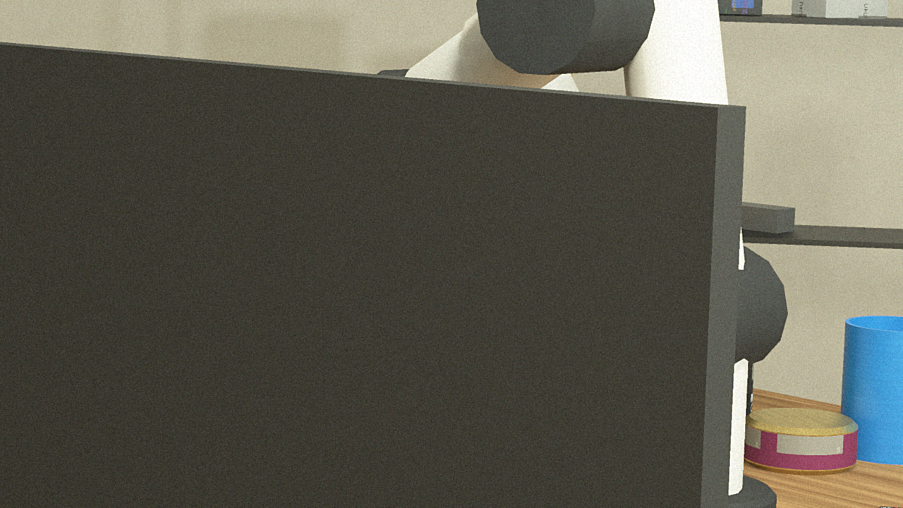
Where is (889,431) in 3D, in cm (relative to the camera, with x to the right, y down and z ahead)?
(33.0, 13.4, 170.2)

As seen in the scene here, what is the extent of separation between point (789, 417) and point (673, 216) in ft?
2.288

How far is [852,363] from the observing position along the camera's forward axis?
1717 mm

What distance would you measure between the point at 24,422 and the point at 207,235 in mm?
231

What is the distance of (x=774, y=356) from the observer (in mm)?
4781

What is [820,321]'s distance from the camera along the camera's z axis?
187.48 inches

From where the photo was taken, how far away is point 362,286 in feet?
3.894

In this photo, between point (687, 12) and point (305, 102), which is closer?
point (305, 102)

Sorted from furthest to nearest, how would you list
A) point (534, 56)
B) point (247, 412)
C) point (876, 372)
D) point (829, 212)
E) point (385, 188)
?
point (829, 212) → point (876, 372) → point (534, 56) → point (247, 412) → point (385, 188)

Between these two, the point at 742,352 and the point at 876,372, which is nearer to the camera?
the point at 742,352

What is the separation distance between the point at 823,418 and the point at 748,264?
0.939 feet

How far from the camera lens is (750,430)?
5.509 ft

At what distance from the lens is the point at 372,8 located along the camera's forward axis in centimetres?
476.8

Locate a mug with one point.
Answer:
(875,386)

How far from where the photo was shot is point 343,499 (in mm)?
1211

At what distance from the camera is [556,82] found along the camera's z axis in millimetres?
1828

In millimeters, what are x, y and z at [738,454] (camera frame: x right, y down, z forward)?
(184, 128, 1446)

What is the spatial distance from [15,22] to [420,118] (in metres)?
3.838
